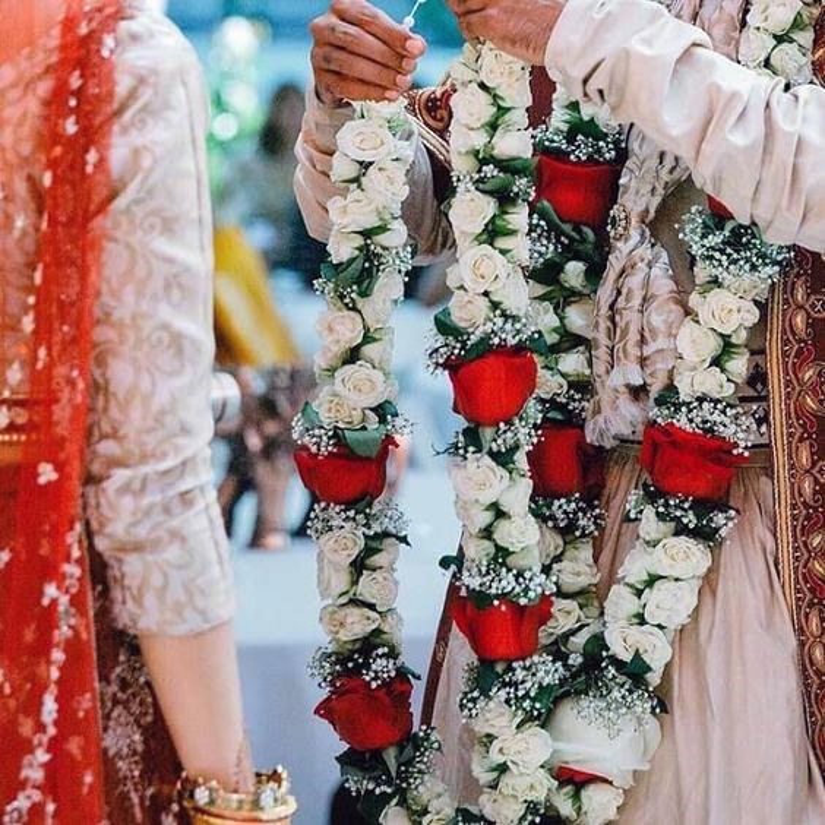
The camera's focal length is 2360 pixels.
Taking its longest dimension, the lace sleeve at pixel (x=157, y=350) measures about 0.3 meters.
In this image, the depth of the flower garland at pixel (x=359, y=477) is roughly 1.8 meters.
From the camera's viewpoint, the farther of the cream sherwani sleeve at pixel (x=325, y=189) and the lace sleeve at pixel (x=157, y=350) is the cream sherwani sleeve.
